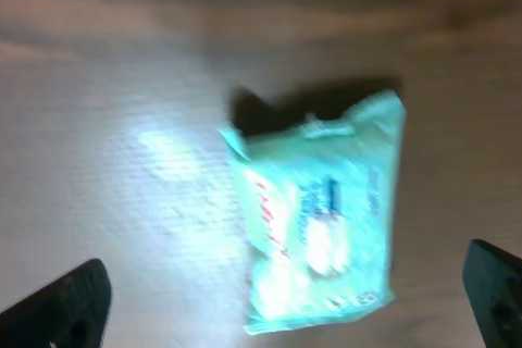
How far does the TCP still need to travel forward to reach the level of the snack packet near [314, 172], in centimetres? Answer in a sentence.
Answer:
The remaining forward travel before the fingers are even with the snack packet near [314, 172] is 5.7 cm.
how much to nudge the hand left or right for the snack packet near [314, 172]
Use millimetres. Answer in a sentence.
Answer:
The left-right offset of the snack packet near [314, 172] with respect to the end effector is 17 mm right.
